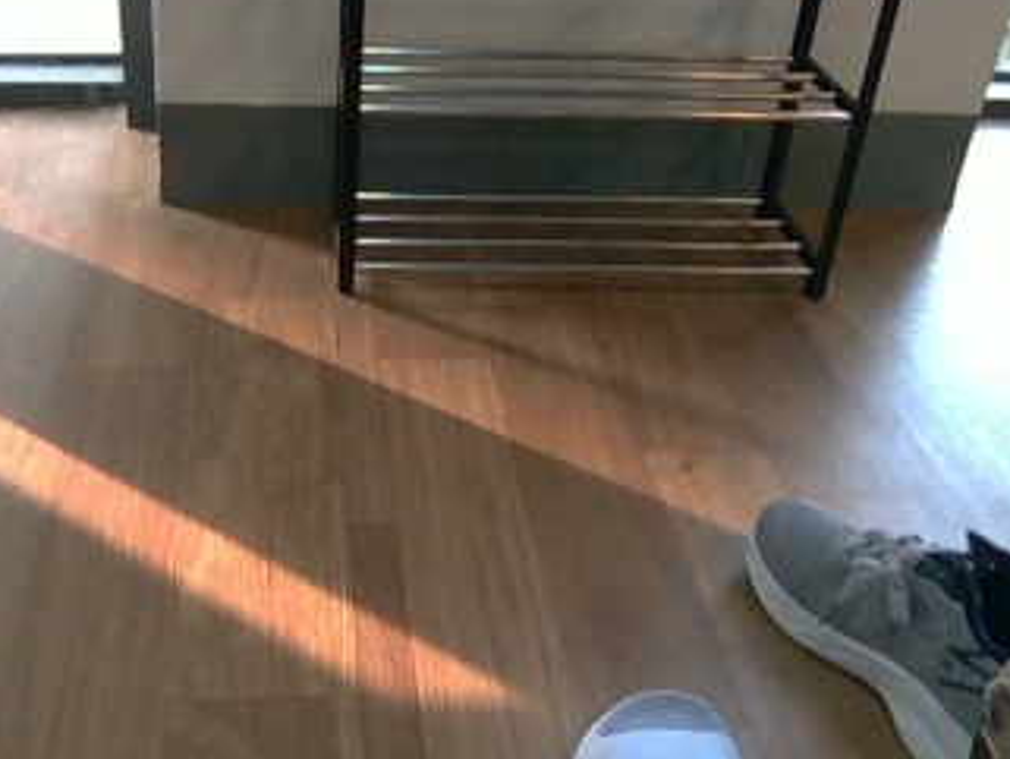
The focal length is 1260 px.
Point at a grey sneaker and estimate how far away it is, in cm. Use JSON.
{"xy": [923, 622], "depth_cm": 77.1}
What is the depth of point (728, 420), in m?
1.050
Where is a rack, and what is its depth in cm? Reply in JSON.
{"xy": [476, 237], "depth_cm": 132.1}
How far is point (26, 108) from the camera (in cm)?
165.6
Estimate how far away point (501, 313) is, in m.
1.202
